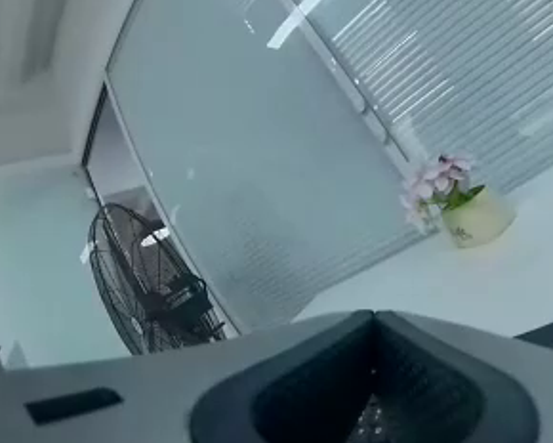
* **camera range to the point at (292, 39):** 28 inches
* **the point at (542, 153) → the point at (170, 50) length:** 52 inches
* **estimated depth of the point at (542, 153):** 16 inches
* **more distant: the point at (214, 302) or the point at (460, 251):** the point at (214, 302)
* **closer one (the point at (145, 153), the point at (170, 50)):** the point at (170, 50)
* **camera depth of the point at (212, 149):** 41 inches
